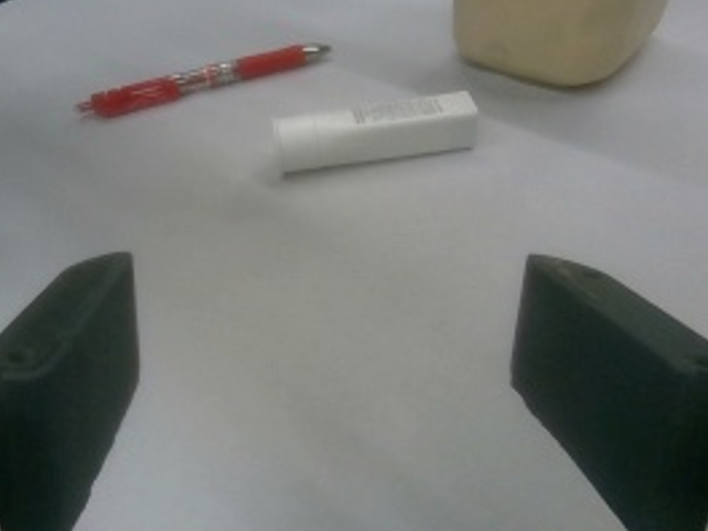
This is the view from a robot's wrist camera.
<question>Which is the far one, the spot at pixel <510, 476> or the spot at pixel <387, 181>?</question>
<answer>the spot at pixel <387, 181></answer>
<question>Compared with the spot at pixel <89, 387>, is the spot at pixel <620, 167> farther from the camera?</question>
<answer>yes</answer>
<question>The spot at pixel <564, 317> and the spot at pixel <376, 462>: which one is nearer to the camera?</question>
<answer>the spot at pixel <564, 317></answer>
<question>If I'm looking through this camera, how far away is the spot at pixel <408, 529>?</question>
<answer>16.1 cm</answer>
